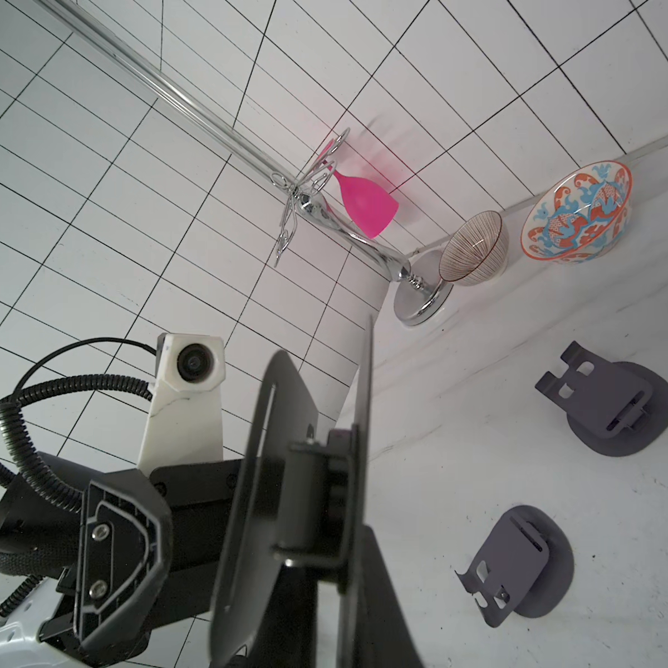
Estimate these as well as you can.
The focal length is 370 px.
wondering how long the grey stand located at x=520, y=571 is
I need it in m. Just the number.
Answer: 0.101
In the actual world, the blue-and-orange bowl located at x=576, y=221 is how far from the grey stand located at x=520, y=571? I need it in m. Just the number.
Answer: 0.379
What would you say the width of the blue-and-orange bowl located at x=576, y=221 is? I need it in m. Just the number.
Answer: 0.115
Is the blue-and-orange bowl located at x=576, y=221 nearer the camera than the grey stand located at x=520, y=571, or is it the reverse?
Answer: grey stand
